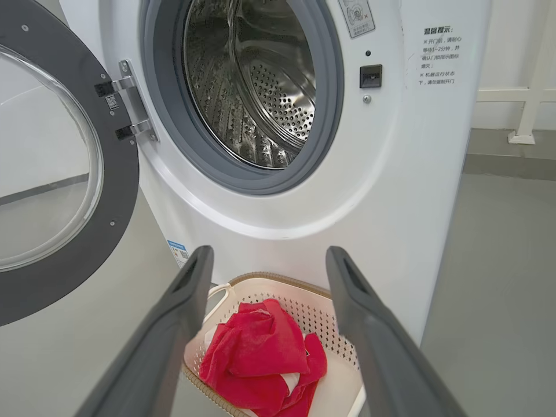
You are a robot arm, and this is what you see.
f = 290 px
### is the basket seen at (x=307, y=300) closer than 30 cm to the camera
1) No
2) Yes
1) No

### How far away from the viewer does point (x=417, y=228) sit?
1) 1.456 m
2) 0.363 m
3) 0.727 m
2) 0.363 m

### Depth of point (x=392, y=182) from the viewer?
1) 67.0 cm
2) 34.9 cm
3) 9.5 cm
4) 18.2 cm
2) 34.9 cm

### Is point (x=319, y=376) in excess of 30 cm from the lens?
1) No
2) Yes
2) Yes

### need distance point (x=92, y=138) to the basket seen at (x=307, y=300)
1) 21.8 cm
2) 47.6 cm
2) 47.6 cm

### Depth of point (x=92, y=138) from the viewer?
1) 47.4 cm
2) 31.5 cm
1) 47.4 cm

